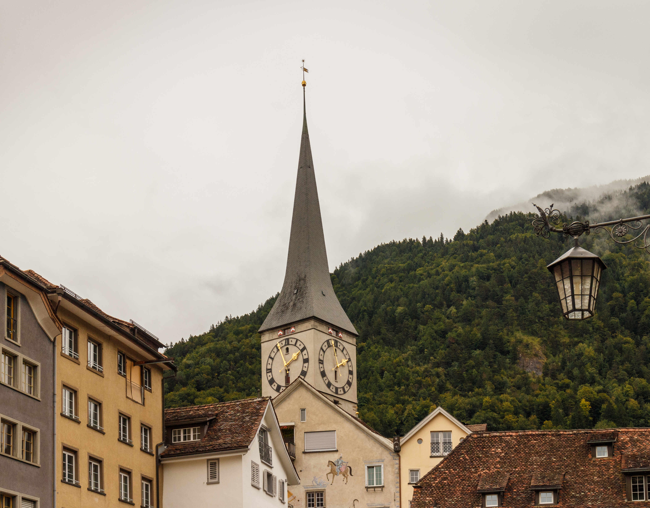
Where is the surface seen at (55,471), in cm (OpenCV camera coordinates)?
(-921, 741, 3591)

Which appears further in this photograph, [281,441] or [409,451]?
[409,451]

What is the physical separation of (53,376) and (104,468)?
480cm

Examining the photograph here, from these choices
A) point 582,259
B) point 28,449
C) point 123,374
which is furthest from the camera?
point 123,374

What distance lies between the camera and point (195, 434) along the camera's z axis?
45375mm

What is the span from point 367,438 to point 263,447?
16886 millimetres

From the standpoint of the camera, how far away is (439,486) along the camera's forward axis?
46.6 m

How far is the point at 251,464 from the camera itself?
44.2 meters

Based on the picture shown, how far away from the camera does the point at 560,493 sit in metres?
44.3

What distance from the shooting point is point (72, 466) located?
3744cm

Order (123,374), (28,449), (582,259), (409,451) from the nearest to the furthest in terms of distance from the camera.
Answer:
(582,259) < (28,449) < (123,374) < (409,451)

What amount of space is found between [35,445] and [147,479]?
8.94 metres

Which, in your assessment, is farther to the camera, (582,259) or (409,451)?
(409,451)

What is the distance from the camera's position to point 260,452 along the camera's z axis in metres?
45.8

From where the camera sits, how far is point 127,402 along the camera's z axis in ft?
140

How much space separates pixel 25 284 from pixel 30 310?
1.04 meters

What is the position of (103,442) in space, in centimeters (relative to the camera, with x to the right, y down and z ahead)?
(-843, 716, 3994)

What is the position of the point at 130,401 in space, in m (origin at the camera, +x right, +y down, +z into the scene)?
(-7.96, 6.01, 42.91)

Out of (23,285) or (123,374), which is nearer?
(23,285)

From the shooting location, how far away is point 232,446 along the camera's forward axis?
141 feet

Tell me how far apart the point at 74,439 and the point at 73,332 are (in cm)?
400

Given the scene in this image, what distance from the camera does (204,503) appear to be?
4288 cm

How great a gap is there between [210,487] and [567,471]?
50.7 feet
